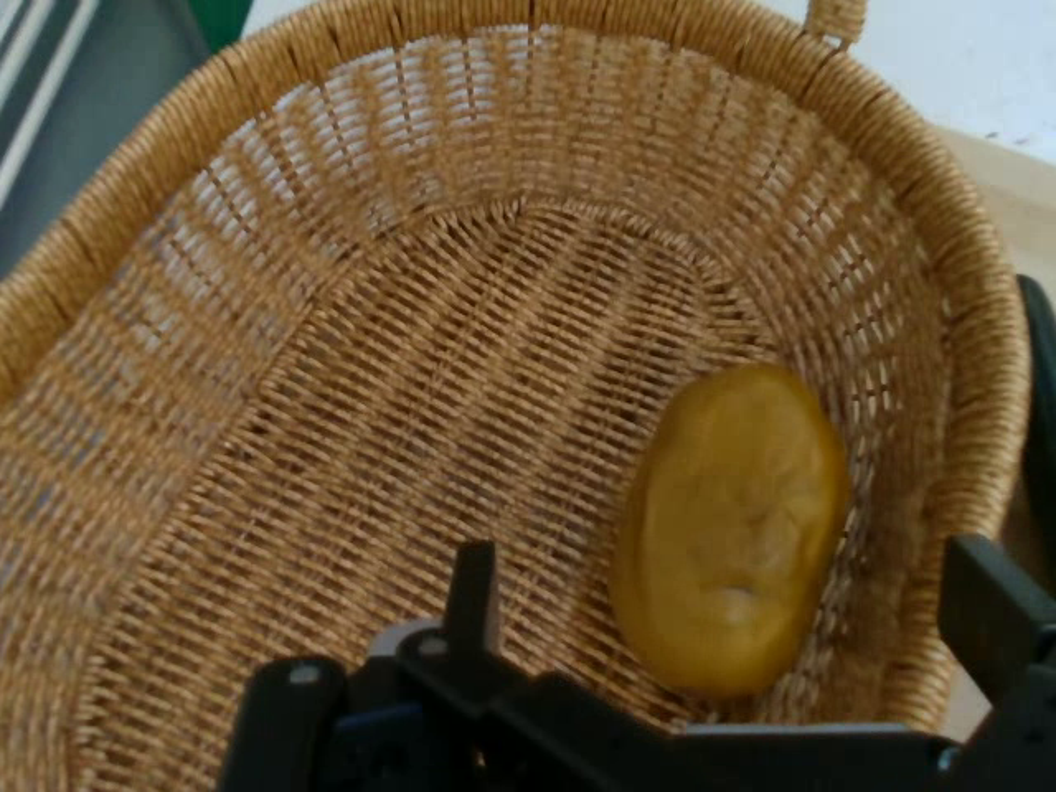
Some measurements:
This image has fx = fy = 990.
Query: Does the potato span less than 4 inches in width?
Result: Yes.
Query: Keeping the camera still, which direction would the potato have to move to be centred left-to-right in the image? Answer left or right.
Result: left
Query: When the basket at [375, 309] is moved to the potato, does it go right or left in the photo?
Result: right
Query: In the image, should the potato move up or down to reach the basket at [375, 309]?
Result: up
